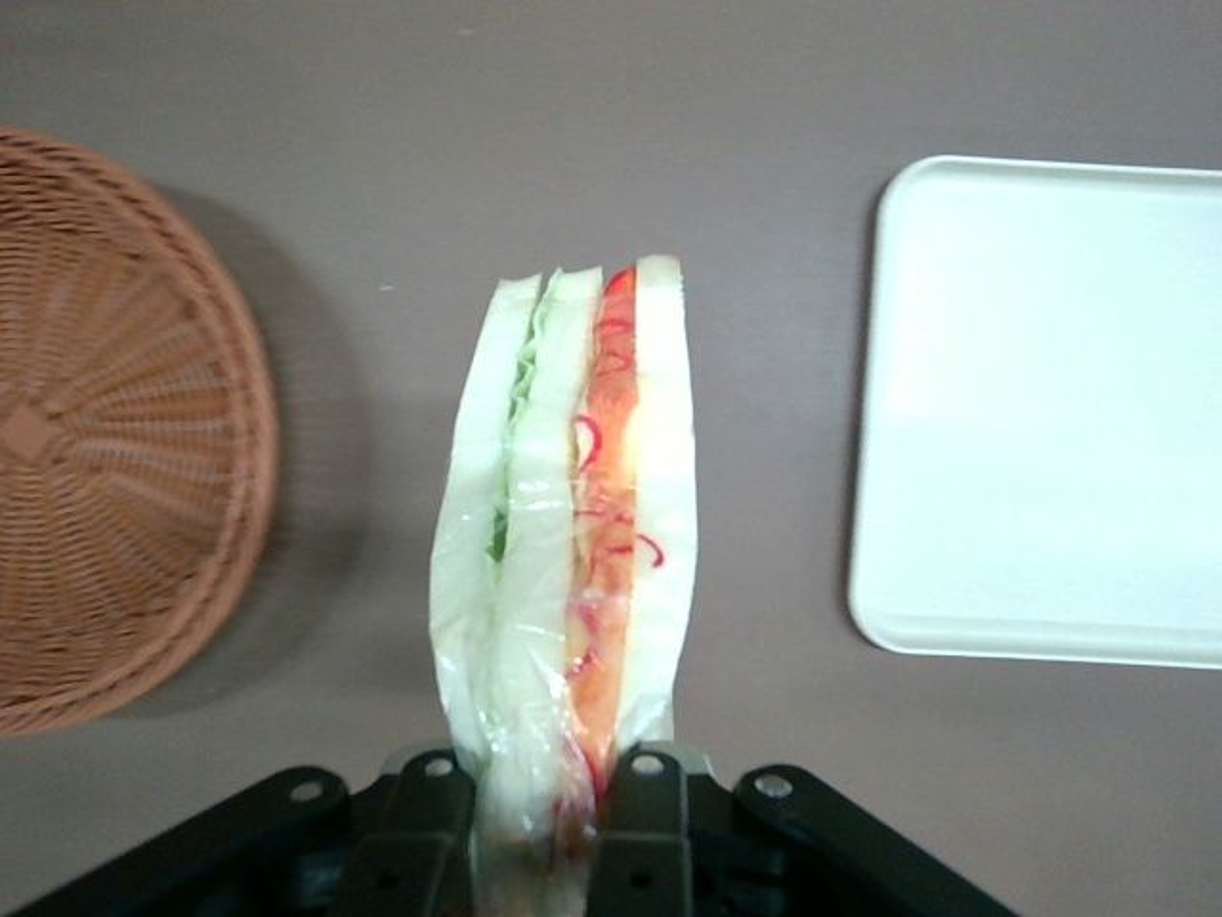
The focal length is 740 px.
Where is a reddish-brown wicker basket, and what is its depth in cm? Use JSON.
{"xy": [138, 405], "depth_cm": 38.7}
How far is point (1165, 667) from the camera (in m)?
0.415
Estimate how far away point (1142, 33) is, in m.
0.390
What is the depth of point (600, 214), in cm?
39.8
